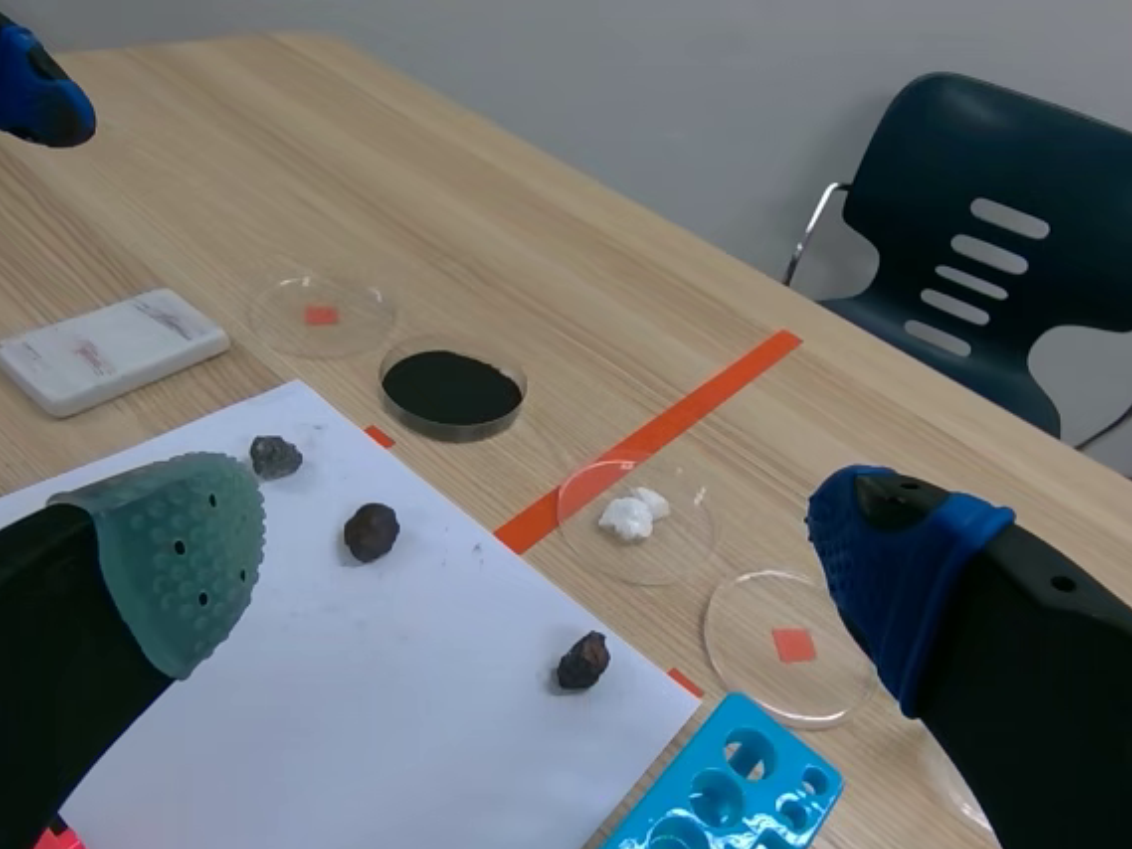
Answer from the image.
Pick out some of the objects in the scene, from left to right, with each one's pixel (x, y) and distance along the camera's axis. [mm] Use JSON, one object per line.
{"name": "dark rock", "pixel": [271, 456], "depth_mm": 399}
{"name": "clear petri dish", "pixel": [305, 313], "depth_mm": 509}
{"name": "dark rock", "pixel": [373, 531], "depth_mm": 375}
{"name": "black powder", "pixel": [434, 386], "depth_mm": 481}
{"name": "clear petri dish", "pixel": [442, 388], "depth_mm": 481}
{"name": "dark rock", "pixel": [583, 665], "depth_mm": 349}
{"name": "white cotton ball", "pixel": [627, 519], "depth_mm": 423}
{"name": "white cotton ball", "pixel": [659, 508], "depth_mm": 442}
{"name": "clear petri dish", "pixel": [683, 541], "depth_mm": 438}
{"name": "clear petri dish", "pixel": [776, 637], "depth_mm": 406}
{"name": "clear petri dish", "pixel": [942, 772], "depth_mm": 367}

